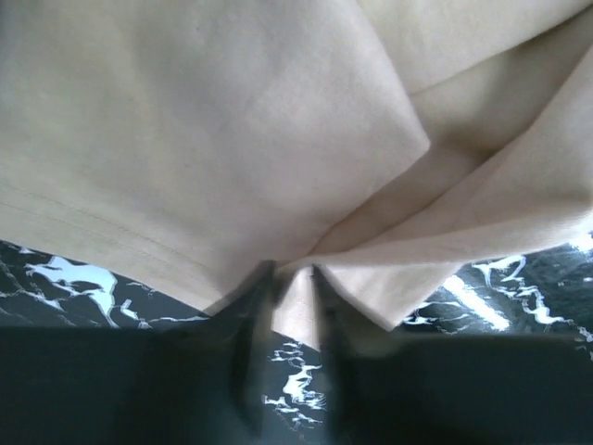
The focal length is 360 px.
**Question:** How far is the point at [89, 20] located from the point at [379, 271], in cm? Just the number.
**Answer:** 15.1

**Question:** Work out how far the point at [331, 84] is from the camera's viewpoint. I need it in cm. Just the number.
**Answer:** 11.2

**Question:** How distant is the point at [424, 160] from the point at [527, 381], in cm? Just the number.
**Answer:** 12.7

**Question:** farther from camera: the point at [379, 271] or the point at [65, 161]?
**Answer:** point at [379, 271]

